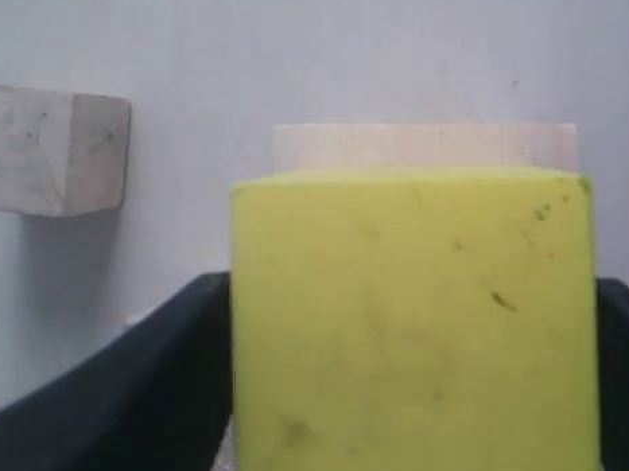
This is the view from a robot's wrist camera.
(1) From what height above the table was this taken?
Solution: The camera is at 24.7 cm.
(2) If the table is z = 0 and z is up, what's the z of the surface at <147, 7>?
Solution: Its height is 0.0 cm.
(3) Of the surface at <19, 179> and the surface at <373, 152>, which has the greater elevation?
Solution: The surface at <373, 152> is higher.
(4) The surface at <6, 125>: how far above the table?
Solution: It's 3.9 cm up.
